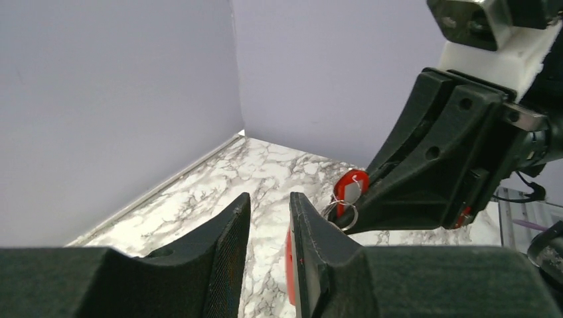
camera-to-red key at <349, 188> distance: 18.4 centimeters
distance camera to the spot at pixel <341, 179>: 18.4 centimeters
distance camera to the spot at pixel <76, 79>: 50.4 centimeters
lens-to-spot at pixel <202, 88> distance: 78.0 centimeters
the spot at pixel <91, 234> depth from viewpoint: 57.9 centimeters
